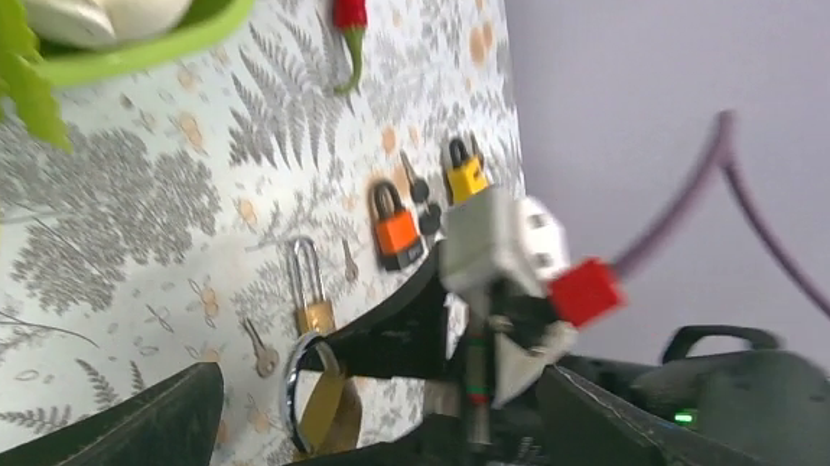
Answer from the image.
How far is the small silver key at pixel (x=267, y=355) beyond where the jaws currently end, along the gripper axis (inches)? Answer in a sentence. For the fingertips to be even with the small silver key at pixel (x=267, y=355), the arm must advance 5.1 inches.
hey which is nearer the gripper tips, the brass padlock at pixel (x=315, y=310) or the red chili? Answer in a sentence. Comparing the brass padlock at pixel (x=315, y=310) with the red chili, the fingertips are nearer to the brass padlock.
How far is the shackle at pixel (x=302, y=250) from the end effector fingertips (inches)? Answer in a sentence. The gap from the gripper tips to the shackle at pixel (x=302, y=250) is around 10.1 inches.
